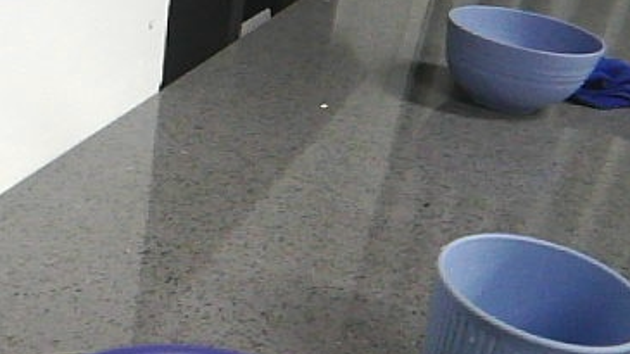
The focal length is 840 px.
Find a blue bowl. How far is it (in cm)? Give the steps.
Pixel: (520, 61)
Edge pixels: (448, 44), (585, 79)
Apparent size = sqrt((585 - 448)^2 + (79 - 44)^2) = 141 px
Actual size ≈ 12.4 cm
Depth = focal length * actual size / apparent size = 840 * 12.4 / 141 = 73.9 cm
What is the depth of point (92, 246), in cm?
51.8
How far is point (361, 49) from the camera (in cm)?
92.9
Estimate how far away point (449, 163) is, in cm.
69.3
